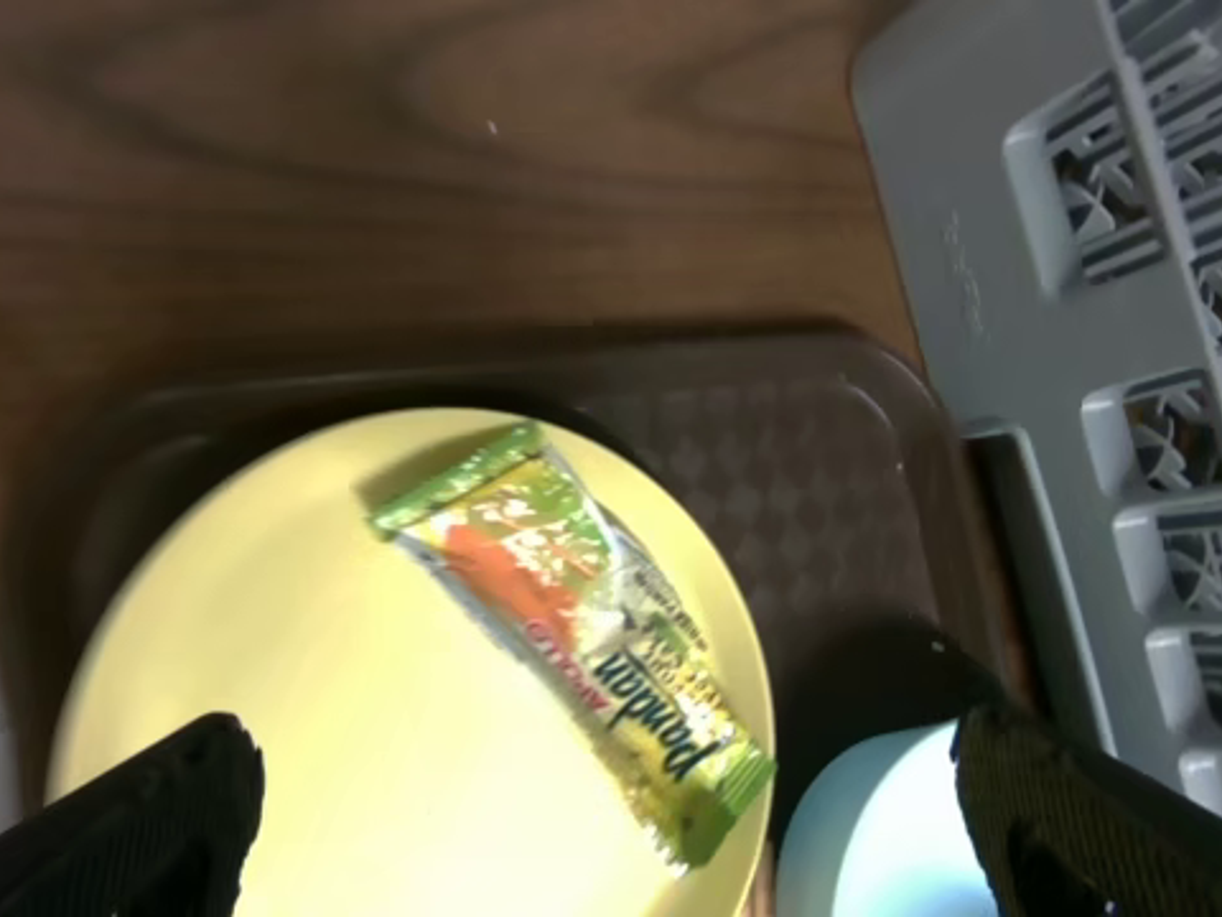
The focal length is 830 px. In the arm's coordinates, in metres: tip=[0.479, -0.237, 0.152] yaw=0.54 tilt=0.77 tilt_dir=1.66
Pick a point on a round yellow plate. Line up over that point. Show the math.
Round yellow plate: at (288, 676)
Spot straight below the gripper: (382, 688)
Error right in the picture ≈ -0.025 m
Error up in the picture ≈ 0.003 m
Picture right, in the arm's axes = (cos(yaw), sin(yaw)) = (cos(0.54), sin(0.54)) = (0.858, 0.514)
Picture up, in the arm's axes = (-sin(yaw), cos(yaw)) = (-0.514, 0.858)
Move = error right × picture right + error up × picture up = -0.025 × (0.858, 0.514) + 0.003 × (-0.514, 0.858) = (-0.023, -0.010) m
Goal = tip + move = (0.479, -0.237) + (-0.023, -0.010) = (0.456, -0.247) m
Length of the move = √((-0.023)² + (-0.010)²) = 0.025 m
Already lined up (within 0.02 m)? 0.025 ≥ 0.02, so no
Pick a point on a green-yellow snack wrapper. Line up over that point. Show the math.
Green-yellow snack wrapper: at (571, 625)
Spot straight below the gripper: (382, 688)
Error right in the picture ≈ 0.052 m
Error up in the picture ≈ 0.018 m
Picture right, in the arm's axes = (cos(yaw), sin(yaw)) = (cos(0.54), sin(0.54)) = (0.858, 0.514)
Picture up, in the arm's axes = (-sin(yaw), cos(yaw)) = (-0.514, 0.858)
Move = error right × picture right + error up × picture up = 0.052 × (0.858, 0.514) + 0.018 × (-0.514, 0.858) = (0.035, 0.042) m
Goal = tip + move = (0.479, -0.237) + (0.035, 0.042) = (0.514, -0.195) m
Length of the move = √(0.035² + 0.042²) = 0.055 m
Already lined up (within 0.02 m)? 0.055 ≥ 0.02, so no
